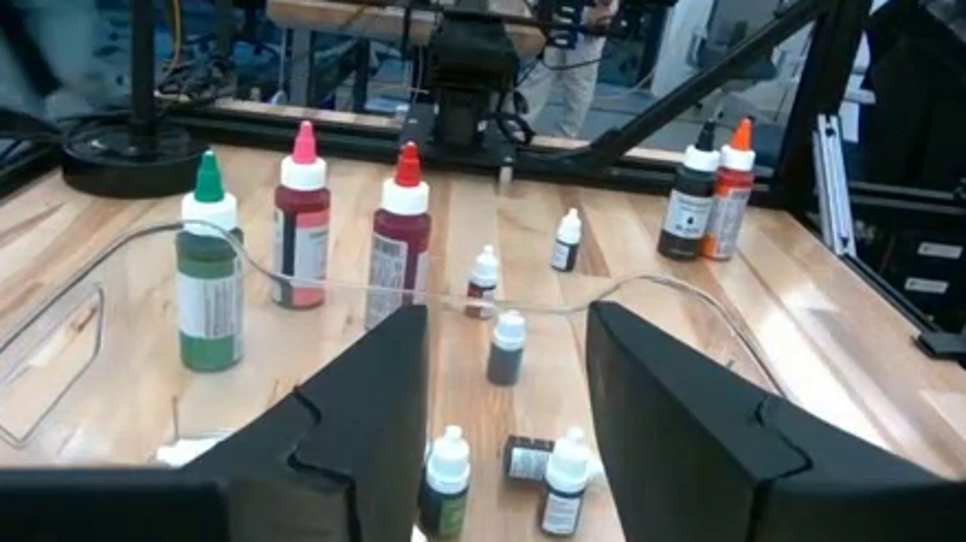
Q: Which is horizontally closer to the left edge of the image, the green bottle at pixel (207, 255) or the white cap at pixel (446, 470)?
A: the green bottle
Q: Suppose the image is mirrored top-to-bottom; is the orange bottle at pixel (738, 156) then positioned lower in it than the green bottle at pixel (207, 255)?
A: yes
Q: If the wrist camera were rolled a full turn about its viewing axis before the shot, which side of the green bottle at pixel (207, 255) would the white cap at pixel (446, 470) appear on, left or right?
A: right
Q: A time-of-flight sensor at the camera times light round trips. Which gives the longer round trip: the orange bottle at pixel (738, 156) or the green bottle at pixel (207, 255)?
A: the orange bottle
